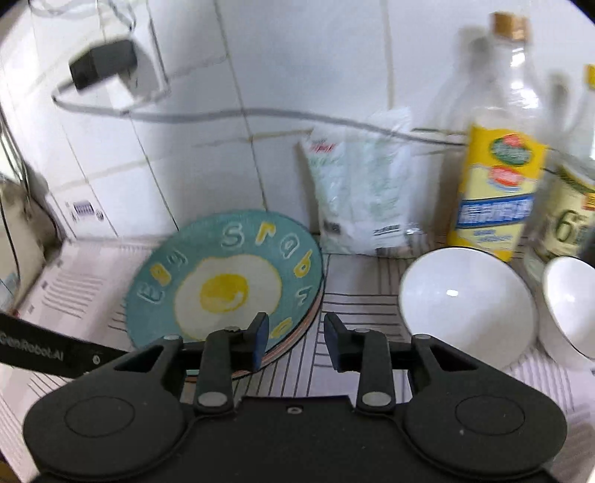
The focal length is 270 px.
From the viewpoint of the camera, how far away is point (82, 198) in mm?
384

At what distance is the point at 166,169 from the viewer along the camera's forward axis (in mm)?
325

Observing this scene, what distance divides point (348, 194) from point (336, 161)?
0.033 metres

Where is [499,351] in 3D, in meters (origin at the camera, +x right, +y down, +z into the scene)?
(0.172, 0.079, 0.172)

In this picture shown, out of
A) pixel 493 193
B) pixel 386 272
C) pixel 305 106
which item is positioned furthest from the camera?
pixel 386 272

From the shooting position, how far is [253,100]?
249 millimetres

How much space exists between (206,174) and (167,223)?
0.122 metres

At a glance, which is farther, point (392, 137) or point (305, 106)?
point (305, 106)

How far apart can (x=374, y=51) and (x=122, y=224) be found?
0.452 meters

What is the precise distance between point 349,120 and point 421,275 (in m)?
0.157

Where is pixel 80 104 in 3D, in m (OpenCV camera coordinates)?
(-0.298, -0.213, 0.255)

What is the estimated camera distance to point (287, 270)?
271 millimetres

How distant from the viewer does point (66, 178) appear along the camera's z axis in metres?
0.354

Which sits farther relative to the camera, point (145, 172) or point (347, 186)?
point (145, 172)

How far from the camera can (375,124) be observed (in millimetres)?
224

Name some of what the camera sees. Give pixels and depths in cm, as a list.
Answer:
- teal plate (223, 282): 27.6 cm
- yellow-labelled oil bottle (495, 179): 18.0 cm
- white packet (357, 200): 24.9 cm

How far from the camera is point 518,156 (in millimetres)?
156

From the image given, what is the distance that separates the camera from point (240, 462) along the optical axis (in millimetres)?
39
